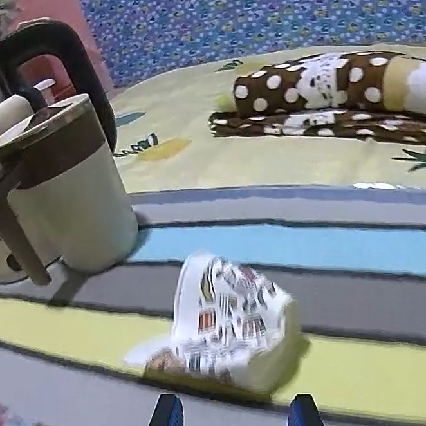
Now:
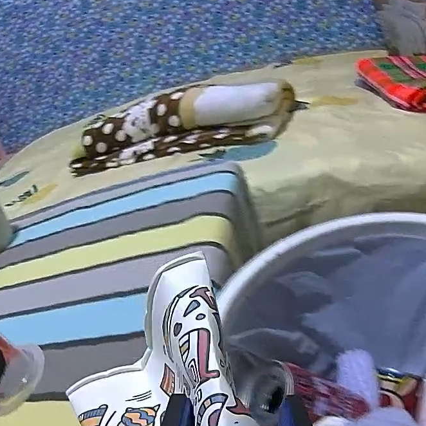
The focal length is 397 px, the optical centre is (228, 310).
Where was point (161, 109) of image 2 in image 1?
[355, 73]
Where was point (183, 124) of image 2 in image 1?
[384, 102]
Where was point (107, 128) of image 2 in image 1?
[272, 81]
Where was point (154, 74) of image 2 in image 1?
[306, 26]
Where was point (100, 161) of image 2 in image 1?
[255, 123]
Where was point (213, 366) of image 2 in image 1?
out of view
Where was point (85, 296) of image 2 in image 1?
out of view
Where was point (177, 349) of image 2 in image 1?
out of view
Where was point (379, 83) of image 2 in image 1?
out of view
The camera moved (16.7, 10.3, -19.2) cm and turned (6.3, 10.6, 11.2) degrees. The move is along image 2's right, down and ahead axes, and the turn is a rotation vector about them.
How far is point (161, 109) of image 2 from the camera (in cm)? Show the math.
In image 1: (355, 73)
Lens distortion: too large to triangulate
Estimated depth ≈ 75.2 cm
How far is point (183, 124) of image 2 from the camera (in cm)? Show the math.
In image 1: (384, 102)
Lens distortion: too large to triangulate
Estimated depth ≈ 75.4 cm
